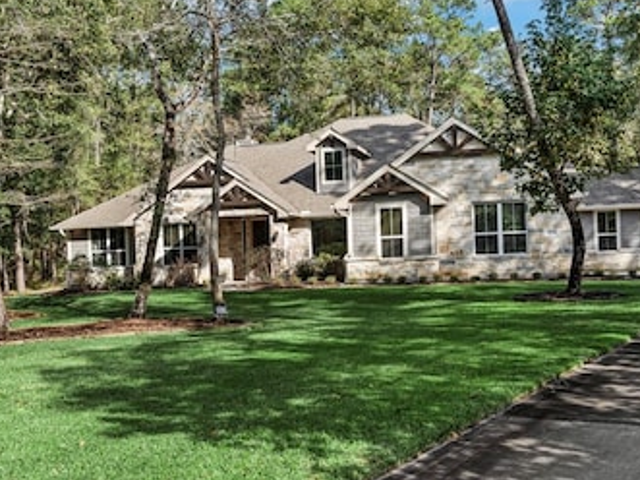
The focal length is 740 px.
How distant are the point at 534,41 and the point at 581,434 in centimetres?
1452

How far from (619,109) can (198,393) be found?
14.0m

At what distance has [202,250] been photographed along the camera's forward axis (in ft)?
97.8

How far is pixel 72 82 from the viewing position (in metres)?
17.7

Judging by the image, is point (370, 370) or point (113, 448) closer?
point (113, 448)

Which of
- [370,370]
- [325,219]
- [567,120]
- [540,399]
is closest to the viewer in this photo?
[540,399]

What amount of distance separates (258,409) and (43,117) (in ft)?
86.0

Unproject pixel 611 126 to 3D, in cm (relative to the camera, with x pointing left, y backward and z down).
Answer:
(-762, -1883, -295)

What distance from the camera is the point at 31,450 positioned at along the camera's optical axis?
6.14m

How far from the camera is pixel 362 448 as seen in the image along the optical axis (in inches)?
224

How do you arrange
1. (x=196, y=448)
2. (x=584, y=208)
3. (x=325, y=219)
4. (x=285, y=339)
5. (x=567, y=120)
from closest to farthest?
(x=196, y=448), (x=285, y=339), (x=567, y=120), (x=584, y=208), (x=325, y=219)

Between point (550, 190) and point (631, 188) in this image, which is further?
point (631, 188)

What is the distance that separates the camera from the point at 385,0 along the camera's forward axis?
149ft

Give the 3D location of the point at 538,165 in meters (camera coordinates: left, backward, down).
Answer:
(-5.42, -17.97, -1.84)

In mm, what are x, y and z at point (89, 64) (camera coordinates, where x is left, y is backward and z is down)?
(5390, -17662, -4117)

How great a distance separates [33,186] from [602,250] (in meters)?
24.4

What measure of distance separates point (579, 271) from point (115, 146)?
2915 cm

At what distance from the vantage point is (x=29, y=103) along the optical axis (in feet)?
102

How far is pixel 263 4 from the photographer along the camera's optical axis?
56.2 ft

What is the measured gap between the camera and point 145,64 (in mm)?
17291

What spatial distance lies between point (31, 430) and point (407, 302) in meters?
13.3

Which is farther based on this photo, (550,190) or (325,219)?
(325,219)

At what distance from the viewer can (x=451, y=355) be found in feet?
32.8
